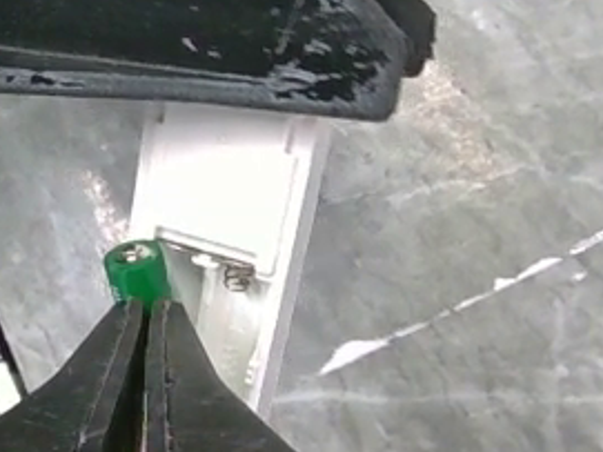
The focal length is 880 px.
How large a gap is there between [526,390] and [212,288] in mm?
178

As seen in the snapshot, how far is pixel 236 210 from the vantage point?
0.145m

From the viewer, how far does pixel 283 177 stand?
14.2 cm

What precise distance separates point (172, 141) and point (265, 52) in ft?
0.085

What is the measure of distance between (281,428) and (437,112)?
12.3cm

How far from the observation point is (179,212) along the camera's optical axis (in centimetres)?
14.7

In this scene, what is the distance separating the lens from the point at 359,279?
31.1 cm

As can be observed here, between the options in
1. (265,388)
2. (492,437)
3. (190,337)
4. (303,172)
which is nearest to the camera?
(190,337)

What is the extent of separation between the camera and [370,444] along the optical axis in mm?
305

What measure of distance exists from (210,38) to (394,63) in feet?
0.088

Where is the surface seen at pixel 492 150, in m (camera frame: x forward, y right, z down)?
(0.311, 0.065, -0.026)

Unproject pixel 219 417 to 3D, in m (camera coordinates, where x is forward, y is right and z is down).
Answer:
(0.092, -0.009, 0.020)

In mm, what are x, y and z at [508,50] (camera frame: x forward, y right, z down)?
(314, 71, -61)

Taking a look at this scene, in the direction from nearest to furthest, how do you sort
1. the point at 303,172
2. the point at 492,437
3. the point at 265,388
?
the point at 303,172
the point at 265,388
the point at 492,437

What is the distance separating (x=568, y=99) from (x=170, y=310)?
0.215m

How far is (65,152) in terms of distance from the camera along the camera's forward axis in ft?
1.074

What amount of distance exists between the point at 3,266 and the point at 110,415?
0.251m

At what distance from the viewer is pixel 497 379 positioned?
0.995 ft

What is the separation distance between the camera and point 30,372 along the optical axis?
319mm

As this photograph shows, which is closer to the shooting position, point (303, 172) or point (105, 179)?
point (303, 172)

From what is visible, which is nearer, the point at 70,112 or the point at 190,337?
the point at 190,337

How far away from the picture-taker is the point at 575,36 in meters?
0.313

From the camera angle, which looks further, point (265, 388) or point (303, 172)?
point (265, 388)
